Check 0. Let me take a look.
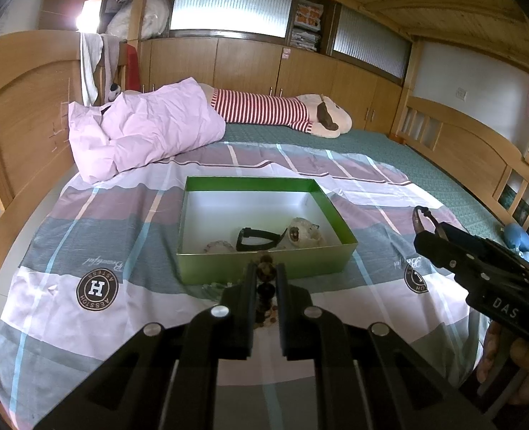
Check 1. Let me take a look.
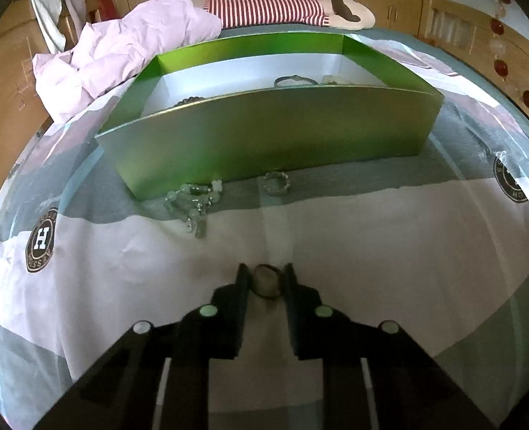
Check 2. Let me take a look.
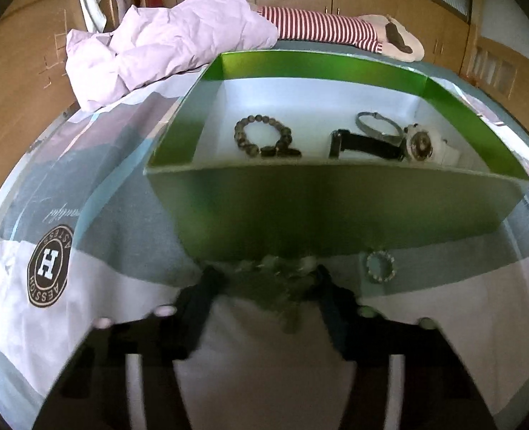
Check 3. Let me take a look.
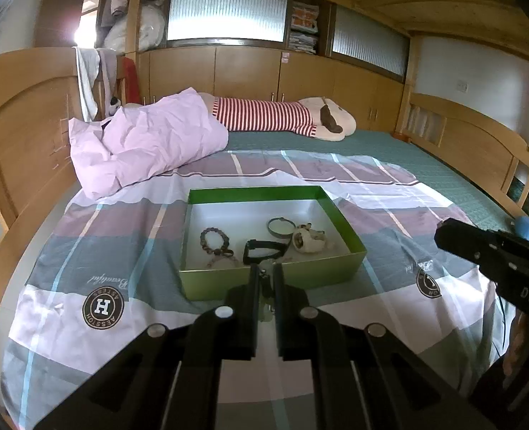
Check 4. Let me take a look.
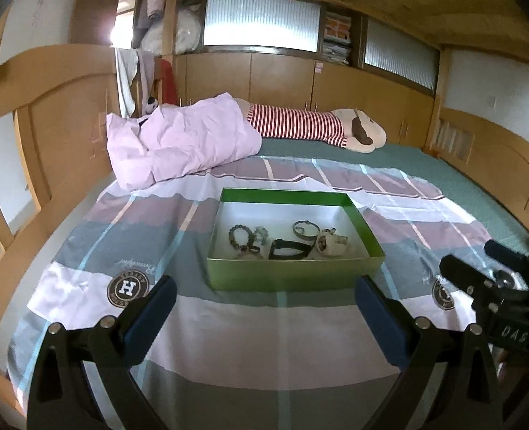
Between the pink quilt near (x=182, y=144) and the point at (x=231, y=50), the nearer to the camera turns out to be the pink quilt near (x=182, y=144).
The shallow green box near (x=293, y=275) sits 31 cm from the camera.
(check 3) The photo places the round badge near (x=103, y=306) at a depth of 25 cm.
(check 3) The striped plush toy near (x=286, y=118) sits 103 cm from the camera.
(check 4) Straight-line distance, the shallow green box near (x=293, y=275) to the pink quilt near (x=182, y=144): 52 cm.
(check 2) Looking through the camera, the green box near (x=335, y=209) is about 9 cm away.
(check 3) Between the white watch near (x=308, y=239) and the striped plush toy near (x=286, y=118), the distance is 85 cm.
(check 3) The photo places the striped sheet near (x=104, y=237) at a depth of 36 cm.
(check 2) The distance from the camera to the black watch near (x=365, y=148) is 17 cm.
